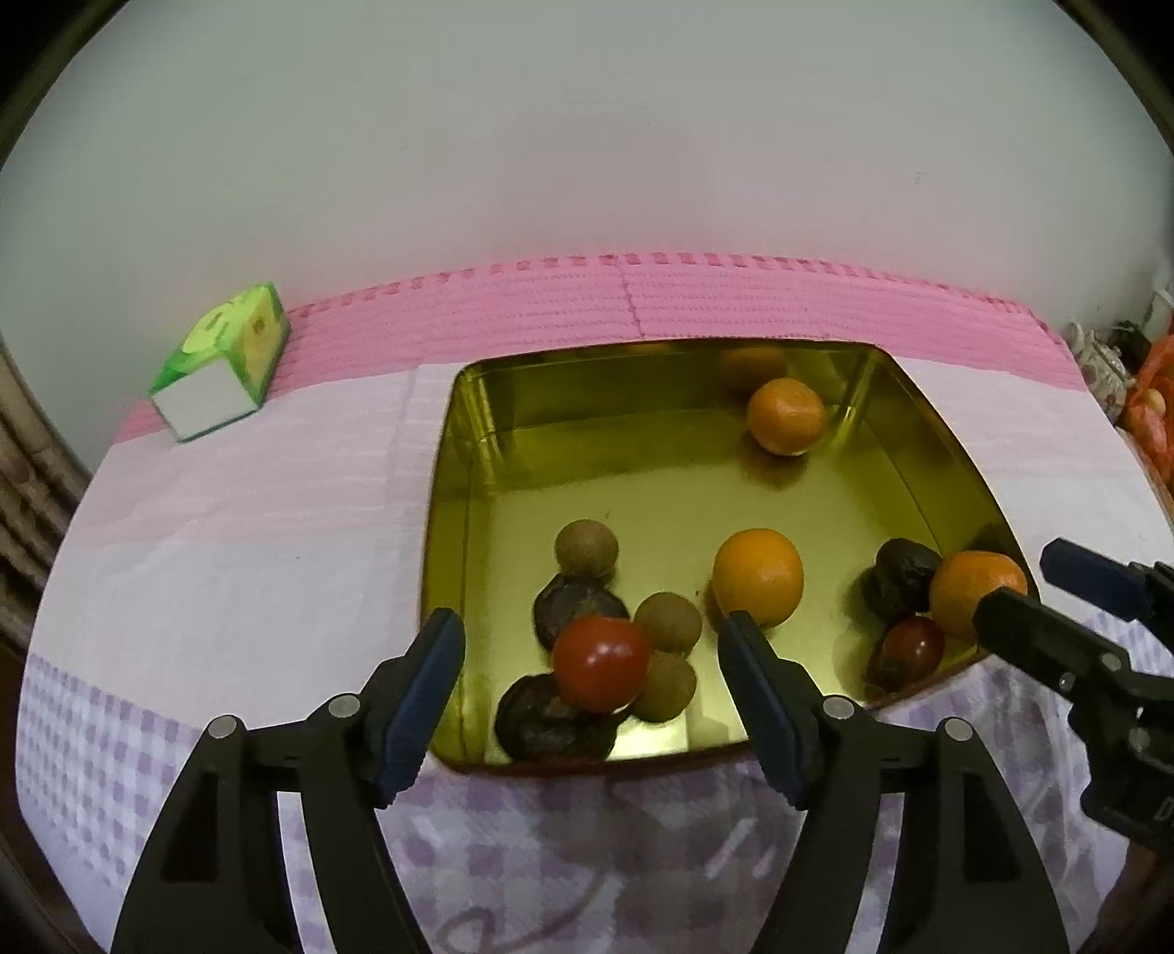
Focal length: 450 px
Please say whether the red tomato at [601, 657] is narrow enough for gripper fingers that open to 1.4 centimetres. Answer yes or no.
=> No
The red tomato at [601, 657] is the goal; which way does the gold tin at [633, 439] move relative to the camera: farther or closer?
=> closer
In the frame, which way do you look from the gold tin at [633, 439] to find the red tomato at [601, 657]: down or up?
=> down
